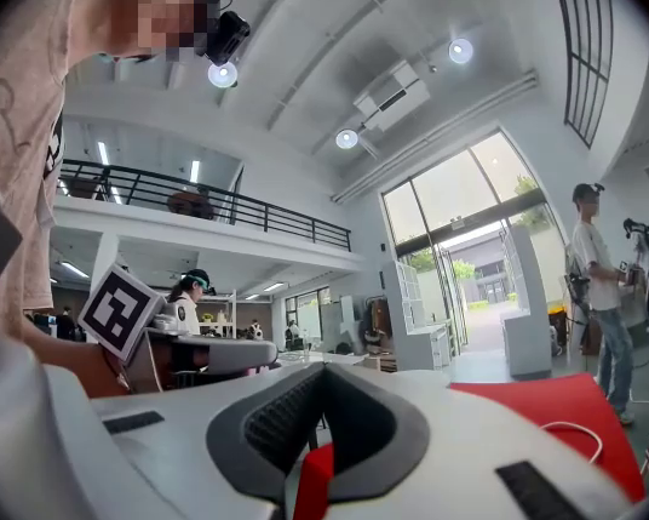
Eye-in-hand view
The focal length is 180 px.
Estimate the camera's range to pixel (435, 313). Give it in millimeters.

3582 millimeters

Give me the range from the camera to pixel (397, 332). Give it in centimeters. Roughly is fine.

266 centimeters

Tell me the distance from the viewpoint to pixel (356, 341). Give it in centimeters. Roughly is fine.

396 centimeters

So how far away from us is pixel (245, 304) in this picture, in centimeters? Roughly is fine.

656 centimeters

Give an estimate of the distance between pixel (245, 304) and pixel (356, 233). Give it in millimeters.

4881 millimeters

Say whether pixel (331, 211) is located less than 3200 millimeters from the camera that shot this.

no

